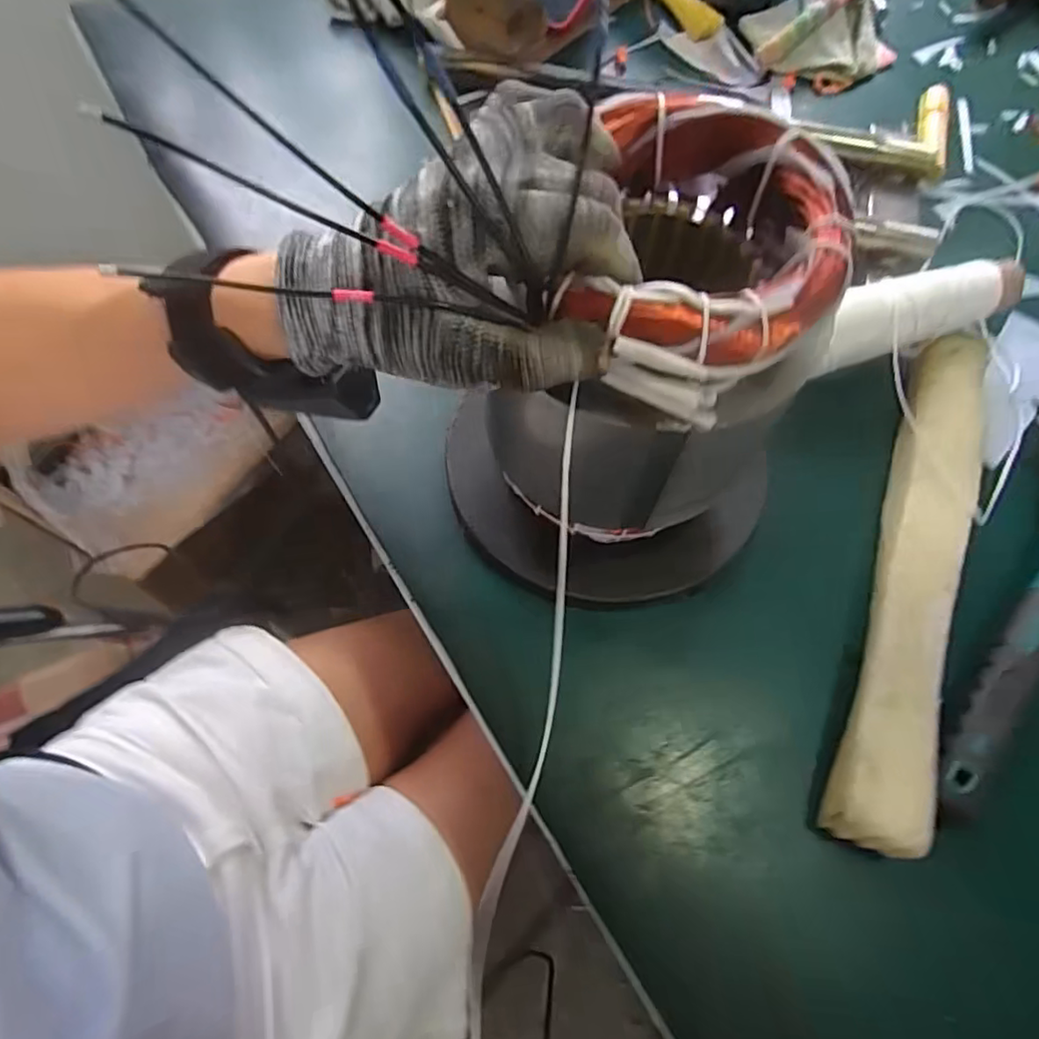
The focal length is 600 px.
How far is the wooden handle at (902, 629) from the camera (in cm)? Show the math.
Edge pixels: (938, 342), (872, 852)
Real span ≈ 29.7 cm
Apparent span = √((938 - 872)² + (852 - 342)²) = 514 px
Depth = focal length × real span / apparent span = 600 × 29.7 / 514 = 34.7 cm
